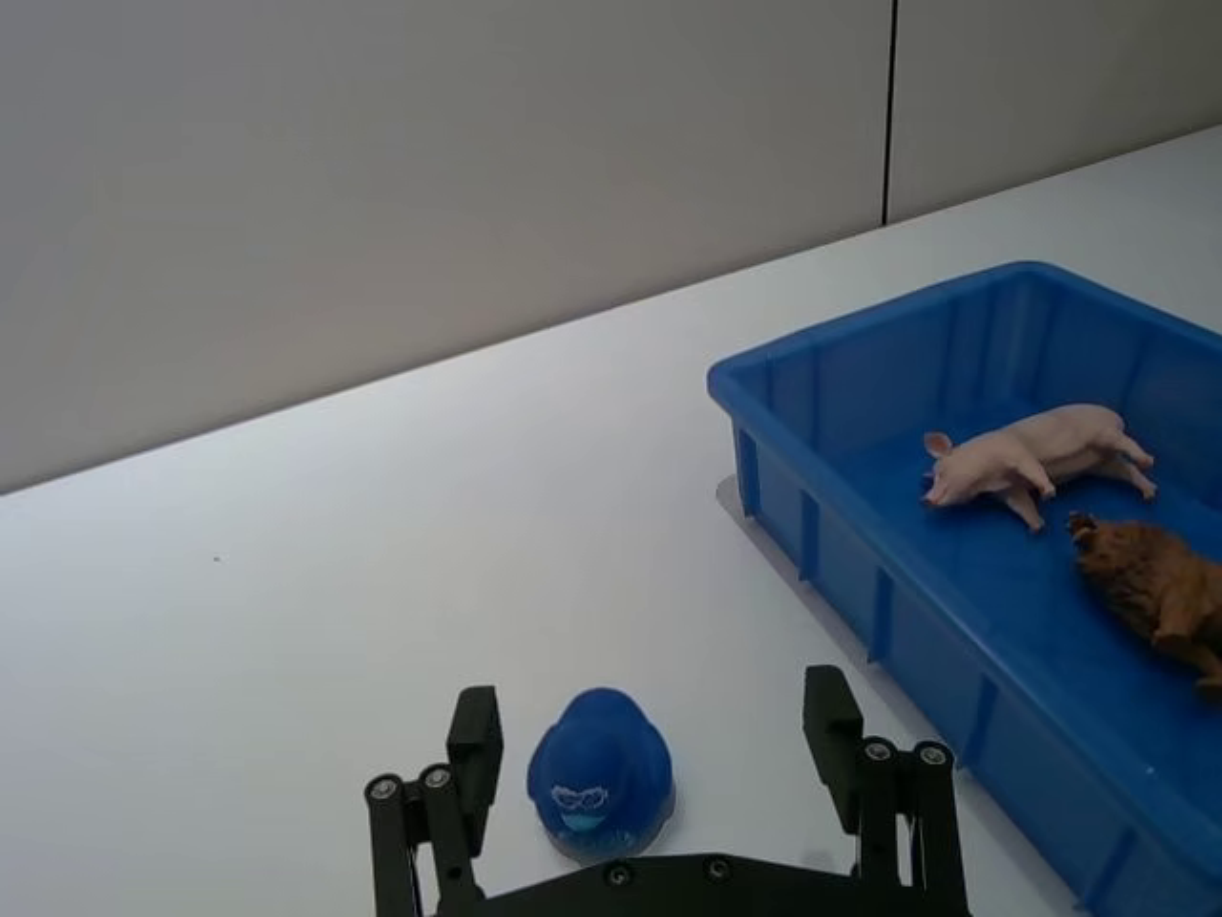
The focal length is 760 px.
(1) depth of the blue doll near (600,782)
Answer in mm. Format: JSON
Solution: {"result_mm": 213}
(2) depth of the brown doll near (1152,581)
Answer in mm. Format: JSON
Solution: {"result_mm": 247}
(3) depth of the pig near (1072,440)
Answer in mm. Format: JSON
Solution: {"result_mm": 304}
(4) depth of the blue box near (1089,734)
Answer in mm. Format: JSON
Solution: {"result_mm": 164}
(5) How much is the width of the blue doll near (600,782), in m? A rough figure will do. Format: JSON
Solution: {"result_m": 0.04}
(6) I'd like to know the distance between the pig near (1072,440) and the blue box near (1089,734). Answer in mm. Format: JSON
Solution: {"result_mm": 175}
